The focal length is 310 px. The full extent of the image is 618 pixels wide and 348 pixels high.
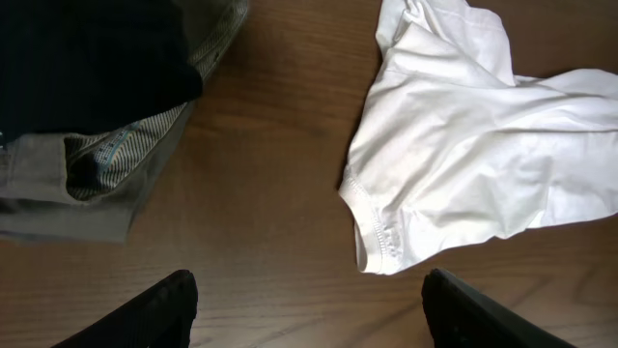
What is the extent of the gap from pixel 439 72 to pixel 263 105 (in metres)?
0.204

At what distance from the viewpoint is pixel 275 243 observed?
30.2 centimetres

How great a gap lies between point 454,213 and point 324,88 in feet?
0.643

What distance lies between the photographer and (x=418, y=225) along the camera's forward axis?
1.087 ft

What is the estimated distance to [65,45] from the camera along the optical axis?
0.578 ft

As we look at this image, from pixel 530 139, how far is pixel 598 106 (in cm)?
14.3

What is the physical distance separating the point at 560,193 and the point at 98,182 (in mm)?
511

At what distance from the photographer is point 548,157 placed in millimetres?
419

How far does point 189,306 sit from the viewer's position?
91 millimetres

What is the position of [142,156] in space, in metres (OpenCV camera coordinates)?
(-0.117, -0.013, 0.217)

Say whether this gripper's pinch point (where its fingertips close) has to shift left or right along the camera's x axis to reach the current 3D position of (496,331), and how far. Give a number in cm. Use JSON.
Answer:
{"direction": "right", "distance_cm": 3.7}

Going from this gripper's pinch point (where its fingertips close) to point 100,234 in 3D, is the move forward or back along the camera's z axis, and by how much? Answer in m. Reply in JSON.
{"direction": "forward", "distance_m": 0.110}

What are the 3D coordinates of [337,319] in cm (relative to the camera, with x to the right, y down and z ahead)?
(2.6, 14.5, 31.3)

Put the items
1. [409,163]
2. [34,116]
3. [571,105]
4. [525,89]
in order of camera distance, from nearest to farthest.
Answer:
[34,116], [409,163], [525,89], [571,105]

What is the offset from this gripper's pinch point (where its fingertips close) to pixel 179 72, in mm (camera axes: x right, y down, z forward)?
(-87, -101, 111)

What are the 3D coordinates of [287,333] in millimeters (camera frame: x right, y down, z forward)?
(-23, 151, 298)

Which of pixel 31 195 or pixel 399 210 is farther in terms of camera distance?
pixel 399 210

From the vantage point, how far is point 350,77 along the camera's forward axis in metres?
0.343

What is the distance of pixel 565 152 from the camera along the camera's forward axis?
429 millimetres

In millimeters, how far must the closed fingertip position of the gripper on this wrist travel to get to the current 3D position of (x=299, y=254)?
218

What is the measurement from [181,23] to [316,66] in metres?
0.147

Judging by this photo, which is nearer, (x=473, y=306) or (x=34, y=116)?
(x=473, y=306)

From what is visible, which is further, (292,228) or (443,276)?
(292,228)

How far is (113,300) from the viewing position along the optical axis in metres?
0.258

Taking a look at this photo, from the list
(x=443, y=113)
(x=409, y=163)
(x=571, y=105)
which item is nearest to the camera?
(x=409, y=163)

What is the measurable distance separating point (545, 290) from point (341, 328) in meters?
0.281

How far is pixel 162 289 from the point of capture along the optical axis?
0.251 feet
